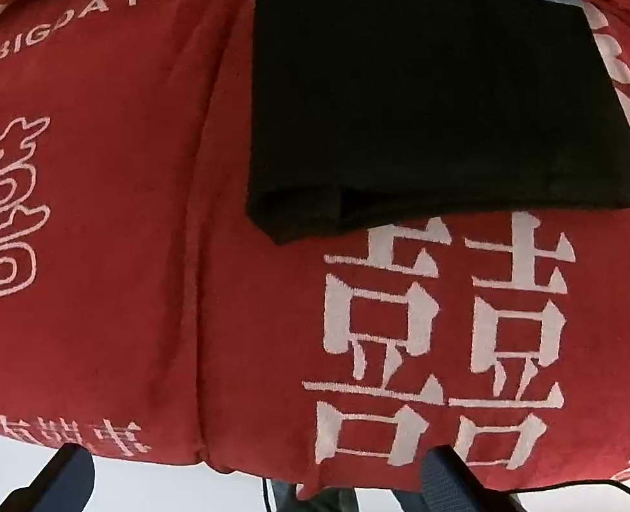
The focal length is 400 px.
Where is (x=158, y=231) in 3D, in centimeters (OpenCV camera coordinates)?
(-11.7, -2.1, 28.3)

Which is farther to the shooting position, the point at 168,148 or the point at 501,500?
the point at 168,148

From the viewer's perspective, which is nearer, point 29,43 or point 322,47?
point 322,47

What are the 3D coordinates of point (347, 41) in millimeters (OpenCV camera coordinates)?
(24, -131, 215)

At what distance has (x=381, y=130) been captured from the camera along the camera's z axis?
20.7 centimetres

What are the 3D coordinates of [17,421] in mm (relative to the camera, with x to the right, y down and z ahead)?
(-300, 157, 290)

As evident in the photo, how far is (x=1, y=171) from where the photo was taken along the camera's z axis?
0.276m

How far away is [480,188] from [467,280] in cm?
7.8

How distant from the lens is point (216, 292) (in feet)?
0.928

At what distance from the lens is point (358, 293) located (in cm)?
26.3

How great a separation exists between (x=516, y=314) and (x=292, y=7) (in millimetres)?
255

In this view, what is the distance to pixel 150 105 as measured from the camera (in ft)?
0.964

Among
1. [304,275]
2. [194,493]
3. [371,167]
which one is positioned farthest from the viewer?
[194,493]

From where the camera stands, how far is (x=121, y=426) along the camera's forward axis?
0.930ft

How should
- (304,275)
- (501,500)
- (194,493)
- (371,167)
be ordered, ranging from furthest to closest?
(194,493) → (304,275) → (371,167) → (501,500)

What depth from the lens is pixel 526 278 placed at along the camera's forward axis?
10.16 inches

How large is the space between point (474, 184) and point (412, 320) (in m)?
0.103

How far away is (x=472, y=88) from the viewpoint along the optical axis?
0.209 m

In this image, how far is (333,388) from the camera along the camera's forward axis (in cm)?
26.4

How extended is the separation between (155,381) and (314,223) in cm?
17.5

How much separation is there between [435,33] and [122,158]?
24.7cm

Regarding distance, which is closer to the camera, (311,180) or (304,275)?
(311,180)

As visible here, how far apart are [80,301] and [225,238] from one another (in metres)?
0.129
